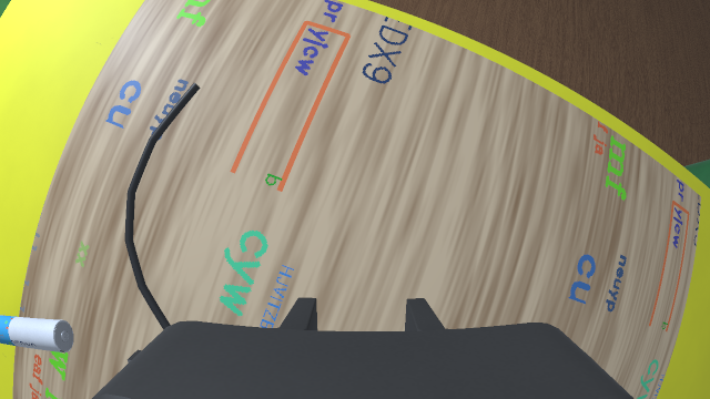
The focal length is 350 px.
(1) From where this photo was taken, how far away is the spot at [426, 254]?
Solution: 0.165 metres
(2) From where this photo was taken, how far away is the battery @ [37, 334]?
Solution: 0.124 metres
(3) From where this photo was taken, how far away is the spot at [11, 118]?
Solution: 0.155 metres
(4) From where this photo was taken, how far away is the spot at [676, 323]?
Solution: 0.172 metres
(5) From where this photo was taken, how far away is the spot at [642, 71]?
Solution: 1.038 metres
